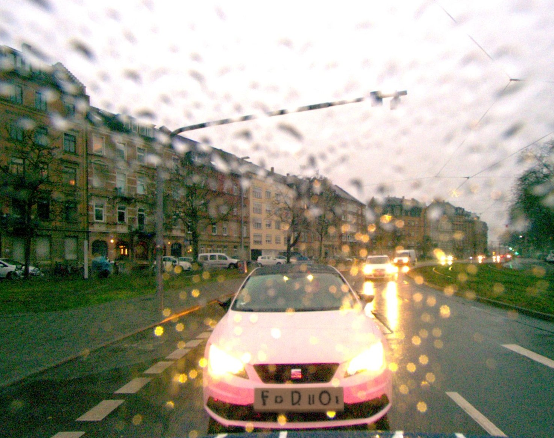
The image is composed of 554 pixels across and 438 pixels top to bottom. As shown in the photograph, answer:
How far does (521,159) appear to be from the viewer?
1820 inches

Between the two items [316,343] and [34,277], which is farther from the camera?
[34,277]

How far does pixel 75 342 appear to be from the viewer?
6.77m

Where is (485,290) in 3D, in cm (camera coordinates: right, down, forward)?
(855, 292, 1358)

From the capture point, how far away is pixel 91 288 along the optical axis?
1706cm

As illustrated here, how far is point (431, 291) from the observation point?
46.2 ft

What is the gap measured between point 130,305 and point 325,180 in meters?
33.5

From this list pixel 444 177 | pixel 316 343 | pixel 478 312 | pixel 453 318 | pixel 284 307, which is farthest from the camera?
pixel 444 177

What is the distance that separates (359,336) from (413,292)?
1218cm

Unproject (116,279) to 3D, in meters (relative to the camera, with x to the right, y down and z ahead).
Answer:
(-10.37, 3.96, 22.21)

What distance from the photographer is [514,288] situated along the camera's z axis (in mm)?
14044

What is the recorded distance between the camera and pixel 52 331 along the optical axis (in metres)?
7.52

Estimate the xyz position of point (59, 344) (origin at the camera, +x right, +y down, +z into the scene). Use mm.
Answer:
(-4288, 2493, 6623)

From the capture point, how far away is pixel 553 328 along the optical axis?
6754 millimetres

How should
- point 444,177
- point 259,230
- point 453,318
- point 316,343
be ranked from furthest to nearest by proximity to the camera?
point 259,230 → point 444,177 → point 453,318 → point 316,343

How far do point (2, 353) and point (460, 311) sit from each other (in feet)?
34.3

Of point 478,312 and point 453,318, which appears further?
point 478,312

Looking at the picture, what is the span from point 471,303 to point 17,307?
47.6ft

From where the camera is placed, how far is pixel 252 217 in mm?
59384

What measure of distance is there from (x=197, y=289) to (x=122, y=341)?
32.8 ft

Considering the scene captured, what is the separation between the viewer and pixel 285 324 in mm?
3569

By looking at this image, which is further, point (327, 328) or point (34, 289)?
point (34, 289)

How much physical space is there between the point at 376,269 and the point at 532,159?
110 feet
